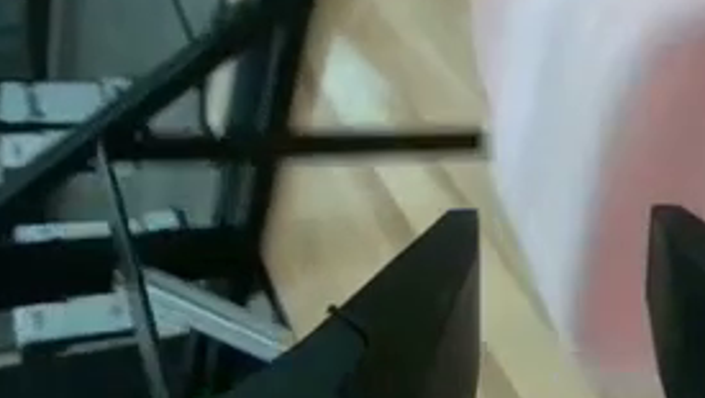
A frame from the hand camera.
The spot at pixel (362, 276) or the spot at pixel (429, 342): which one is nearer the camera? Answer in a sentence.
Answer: The spot at pixel (429, 342) is nearer.
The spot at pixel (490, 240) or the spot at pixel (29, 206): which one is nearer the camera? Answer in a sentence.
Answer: The spot at pixel (490, 240) is nearer.
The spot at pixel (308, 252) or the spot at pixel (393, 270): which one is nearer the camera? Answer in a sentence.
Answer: The spot at pixel (393, 270) is nearer.
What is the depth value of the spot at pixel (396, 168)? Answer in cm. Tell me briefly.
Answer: About 46.8 centimeters.
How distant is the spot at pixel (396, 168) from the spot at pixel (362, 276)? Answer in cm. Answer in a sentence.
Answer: It's about 8.4 centimeters.
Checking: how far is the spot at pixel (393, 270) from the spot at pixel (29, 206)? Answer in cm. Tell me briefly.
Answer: About 55.3 centimeters, straight-line.
